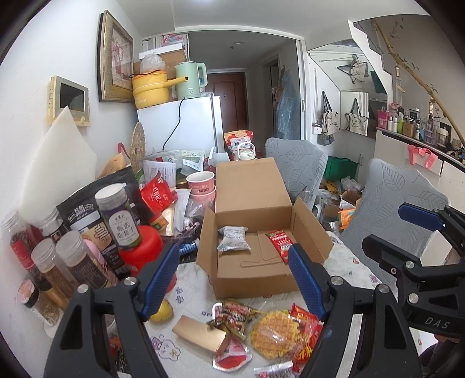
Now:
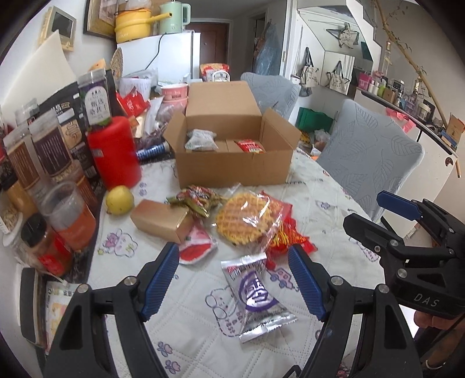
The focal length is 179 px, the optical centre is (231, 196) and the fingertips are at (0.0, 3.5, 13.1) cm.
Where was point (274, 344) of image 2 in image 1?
out of view
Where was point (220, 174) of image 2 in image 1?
[254, 290]
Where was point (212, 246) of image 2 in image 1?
[246, 359]
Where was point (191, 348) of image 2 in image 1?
out of view
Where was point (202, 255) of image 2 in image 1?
[238, 366]
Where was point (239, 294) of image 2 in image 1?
out of view
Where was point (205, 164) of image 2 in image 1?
[239, 284]
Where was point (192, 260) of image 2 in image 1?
[230, 368]
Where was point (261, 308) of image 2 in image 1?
out of view
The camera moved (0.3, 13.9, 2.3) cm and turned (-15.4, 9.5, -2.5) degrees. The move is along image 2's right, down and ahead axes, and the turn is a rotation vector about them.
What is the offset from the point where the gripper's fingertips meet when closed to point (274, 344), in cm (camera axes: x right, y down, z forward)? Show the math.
Same point in image 1: out of view, so can't triangulate
Depth by eye ~ 16.1 cm
Right of the camera ~ 5.3 cm
Down from the camera ~ 18.4 cm
From the fingertips = (right, down, depth) - fingertips = (5.3, 18.4, 16.1) - (0.0, 3.5, 13.1) = (5.3, 14.9, 3.0) cm
If I closed now, would that point be between the fingertips? no
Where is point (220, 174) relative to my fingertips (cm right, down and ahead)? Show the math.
Same point in image 1: (254, 290)
Lens distortion: too large to triangulate
Depth by eye ~ 34.4 cm
Right of the camera ~ -2.1 cm
Down from the camera ~ -4.4 cm
From the fingertips = (right, down, depth) - fingertips = (-2.1, -4.4, 34.4) - (0.0, 3.5, 13.1) = (-2.1, -7.9, 21.3) cm
If I closed now, would that point be between the fingertips? no
